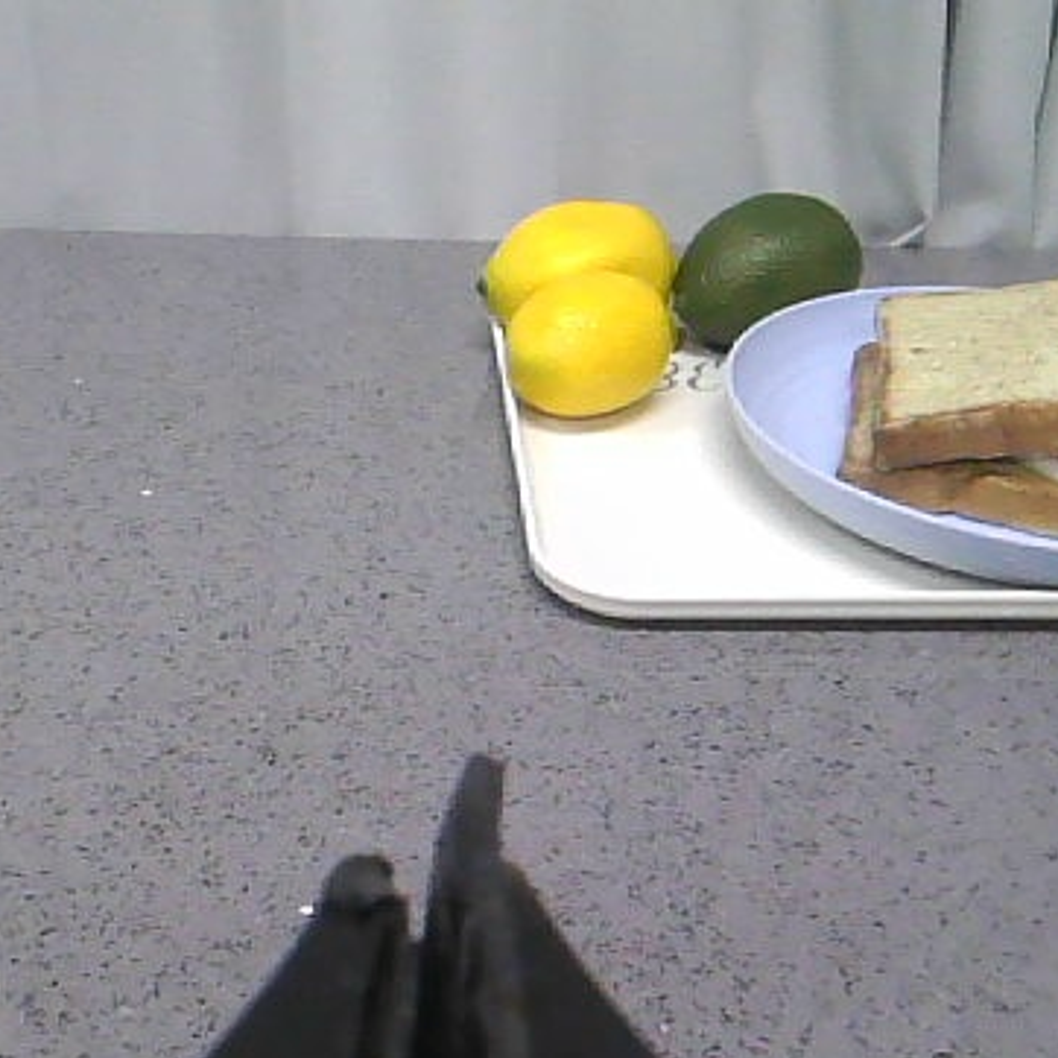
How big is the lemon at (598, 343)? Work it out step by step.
Real size ≈ 6.7 cm
Endpoints: (510, 343), (673, 343)
Size in pixels = 673 - 510 = 163 px
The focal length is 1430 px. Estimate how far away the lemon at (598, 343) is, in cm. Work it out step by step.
Distance = focal length × real size / size in pixels = 1430 × 6.7 / 163 = 58.8 cm
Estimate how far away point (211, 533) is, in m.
0.515
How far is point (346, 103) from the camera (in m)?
0.731
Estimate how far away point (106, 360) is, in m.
0.630
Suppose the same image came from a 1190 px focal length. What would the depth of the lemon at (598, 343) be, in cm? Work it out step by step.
Distance = focal length × real size / size in pixels = 1190 × 6.7 / 163 = 48.9 cm
